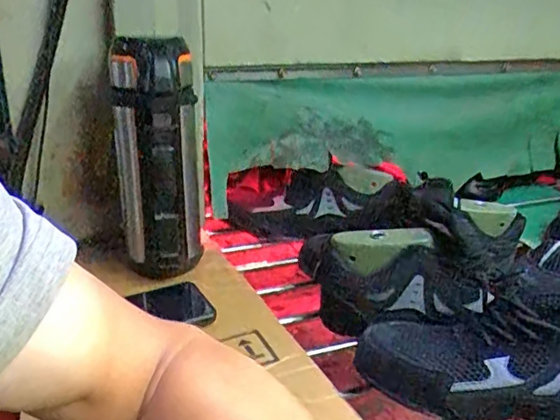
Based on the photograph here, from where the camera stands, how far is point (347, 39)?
0.664 metres

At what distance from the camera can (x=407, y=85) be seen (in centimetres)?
88.0

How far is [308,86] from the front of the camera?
87.1 cm

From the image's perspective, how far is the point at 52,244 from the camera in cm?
26.0

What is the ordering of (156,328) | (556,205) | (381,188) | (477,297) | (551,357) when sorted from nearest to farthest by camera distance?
1. (156,328)
2. (551,357)
3. (477,297)
4. (381,188)
5. (556,205)

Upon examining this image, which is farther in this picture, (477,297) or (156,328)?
(477,297)

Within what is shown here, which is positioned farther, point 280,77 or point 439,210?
point 280,77

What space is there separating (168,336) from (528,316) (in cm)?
32.1

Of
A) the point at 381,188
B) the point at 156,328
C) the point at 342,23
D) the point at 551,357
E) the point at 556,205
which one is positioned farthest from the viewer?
the point at 556,205

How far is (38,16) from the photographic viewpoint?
635 mm

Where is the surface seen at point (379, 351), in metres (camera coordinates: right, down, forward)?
(0.092, 0.131, 0.518)

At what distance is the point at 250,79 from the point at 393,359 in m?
0.449

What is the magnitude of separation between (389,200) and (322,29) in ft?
0.802

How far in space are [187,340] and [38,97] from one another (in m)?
0.458

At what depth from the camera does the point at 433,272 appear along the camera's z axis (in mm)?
581

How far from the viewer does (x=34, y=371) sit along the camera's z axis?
0.249m

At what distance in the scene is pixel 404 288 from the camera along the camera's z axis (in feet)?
1.905

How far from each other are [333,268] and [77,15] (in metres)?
0.412

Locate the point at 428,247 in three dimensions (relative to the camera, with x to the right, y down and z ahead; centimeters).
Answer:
(15.4, 3.9, 58.1)

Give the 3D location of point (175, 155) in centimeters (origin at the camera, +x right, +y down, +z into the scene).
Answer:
(-11.4, -5.9, 60.9)

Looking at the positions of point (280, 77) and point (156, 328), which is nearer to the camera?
point (156, 328)

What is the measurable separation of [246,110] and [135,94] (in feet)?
0.813

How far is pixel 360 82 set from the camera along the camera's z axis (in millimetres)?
851
